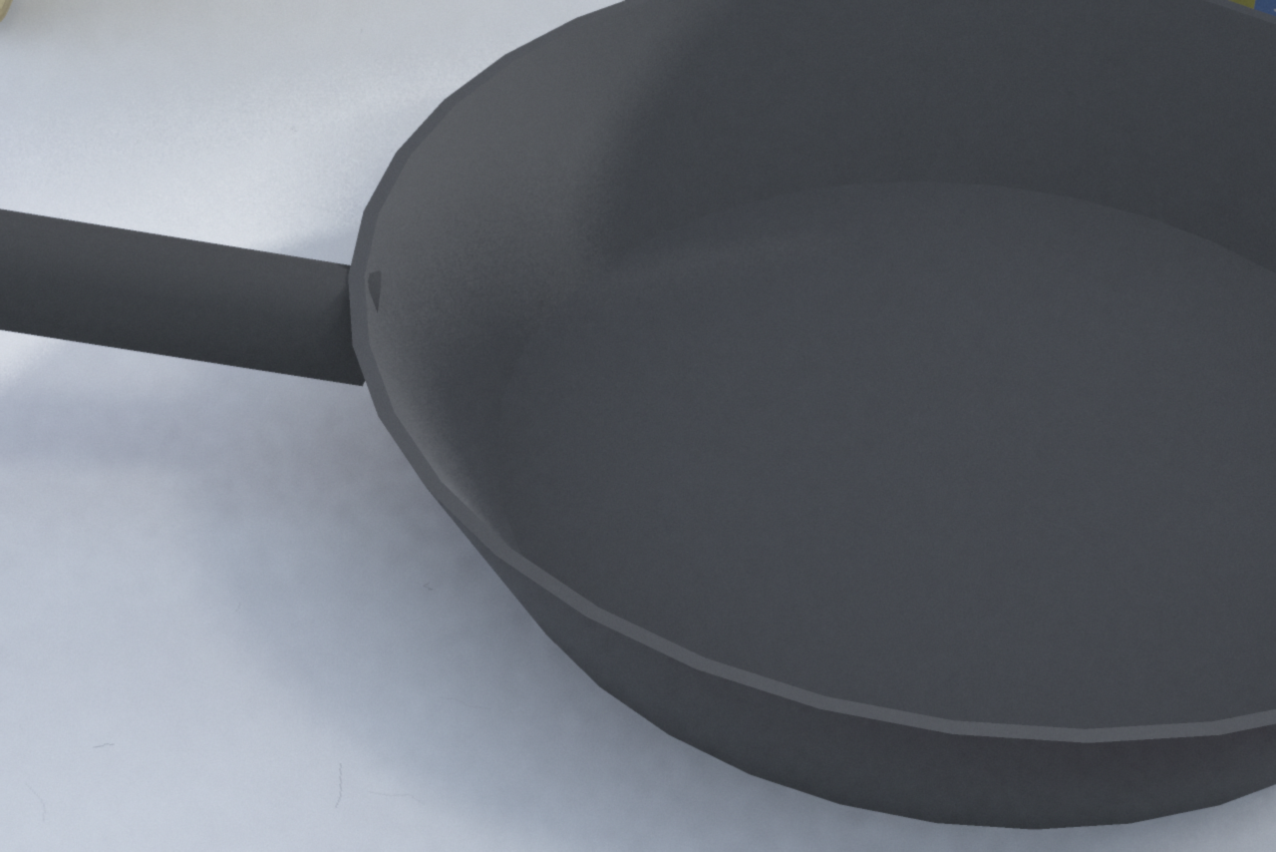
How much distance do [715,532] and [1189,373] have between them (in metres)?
0.110

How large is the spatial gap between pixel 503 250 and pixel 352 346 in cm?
6.3

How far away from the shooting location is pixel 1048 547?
55.6 centimetres

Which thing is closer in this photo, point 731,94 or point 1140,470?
point 1140,470

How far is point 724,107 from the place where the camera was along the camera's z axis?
63.6 centimetres

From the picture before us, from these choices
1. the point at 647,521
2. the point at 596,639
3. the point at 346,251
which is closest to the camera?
the point at 596,639

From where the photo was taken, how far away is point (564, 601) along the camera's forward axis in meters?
0.480

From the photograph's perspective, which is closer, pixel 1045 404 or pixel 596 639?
pixel 596 639

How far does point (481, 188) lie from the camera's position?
595 millimetres

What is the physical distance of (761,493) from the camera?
1.856 feet

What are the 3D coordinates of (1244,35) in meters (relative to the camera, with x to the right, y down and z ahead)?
(0.129, -0.083, 0.629)

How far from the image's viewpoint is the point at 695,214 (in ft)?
2.084

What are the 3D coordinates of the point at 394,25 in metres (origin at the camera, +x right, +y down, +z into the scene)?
(-0.058, -0.095, 0.701)

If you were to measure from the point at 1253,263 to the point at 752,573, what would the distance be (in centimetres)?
14.9

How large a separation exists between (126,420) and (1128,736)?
0.221 metres

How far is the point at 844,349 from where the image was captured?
602mm

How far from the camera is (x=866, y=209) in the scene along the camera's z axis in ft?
2.101

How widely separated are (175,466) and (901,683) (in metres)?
0.149

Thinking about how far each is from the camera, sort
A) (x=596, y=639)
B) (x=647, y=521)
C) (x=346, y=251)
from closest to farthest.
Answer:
(x=596, y=639) → (x=647, y=521) → (x=346, y=251)

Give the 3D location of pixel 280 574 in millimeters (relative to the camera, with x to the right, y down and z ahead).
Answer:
(-66, 27, 550)

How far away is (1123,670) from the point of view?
0.531 m

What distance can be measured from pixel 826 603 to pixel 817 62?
14.9 centimetres

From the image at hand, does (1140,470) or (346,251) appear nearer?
(1140,470)
